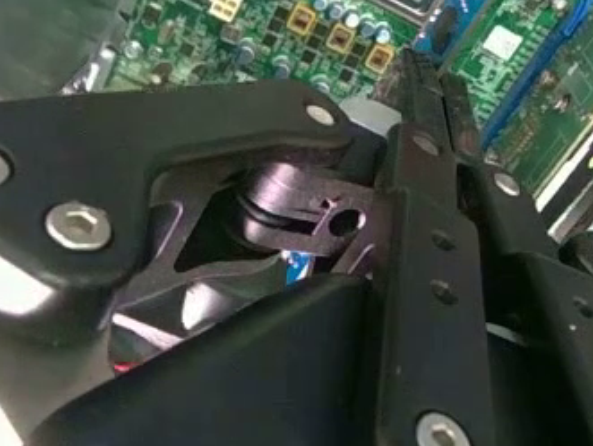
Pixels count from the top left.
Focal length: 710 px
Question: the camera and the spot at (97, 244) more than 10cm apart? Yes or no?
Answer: No.

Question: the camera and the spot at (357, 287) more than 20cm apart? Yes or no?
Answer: No.

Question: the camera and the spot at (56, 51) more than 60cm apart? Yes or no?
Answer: No.

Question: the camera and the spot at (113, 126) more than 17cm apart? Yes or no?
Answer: No.

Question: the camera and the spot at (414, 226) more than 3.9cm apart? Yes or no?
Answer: Yes.

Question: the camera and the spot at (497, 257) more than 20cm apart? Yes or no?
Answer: No.

